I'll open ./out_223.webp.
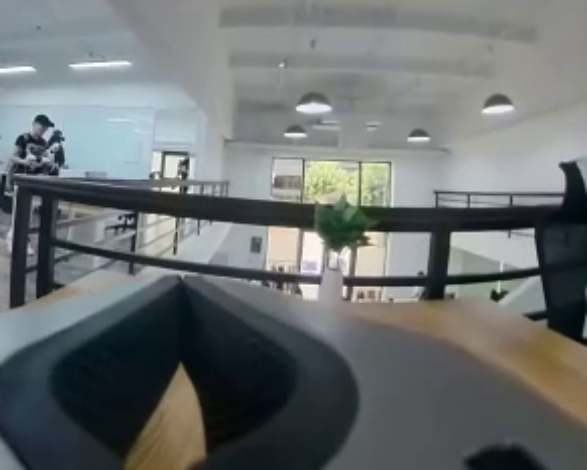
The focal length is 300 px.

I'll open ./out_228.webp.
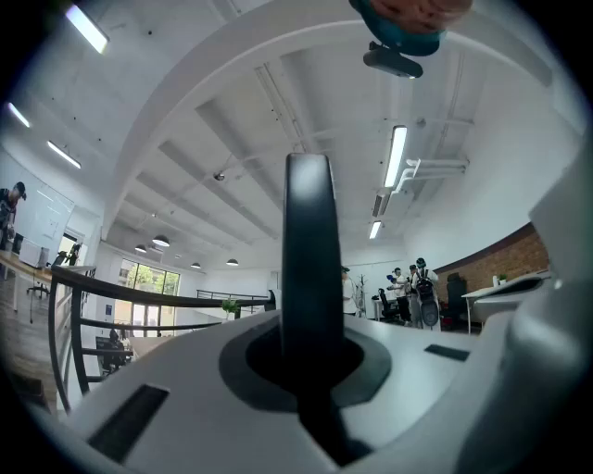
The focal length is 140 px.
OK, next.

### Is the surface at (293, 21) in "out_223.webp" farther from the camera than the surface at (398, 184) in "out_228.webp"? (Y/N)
Y

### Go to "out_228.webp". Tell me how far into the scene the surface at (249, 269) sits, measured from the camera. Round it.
20 feet

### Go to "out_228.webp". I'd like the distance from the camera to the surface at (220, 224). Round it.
17 feet

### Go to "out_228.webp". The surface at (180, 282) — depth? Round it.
18 feet

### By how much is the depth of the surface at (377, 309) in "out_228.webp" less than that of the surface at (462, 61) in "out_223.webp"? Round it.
5 feet

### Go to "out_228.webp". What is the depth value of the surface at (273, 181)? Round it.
11 feet

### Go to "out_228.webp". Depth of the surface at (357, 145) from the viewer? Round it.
7 feet

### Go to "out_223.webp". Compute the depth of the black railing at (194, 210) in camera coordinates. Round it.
3 feet

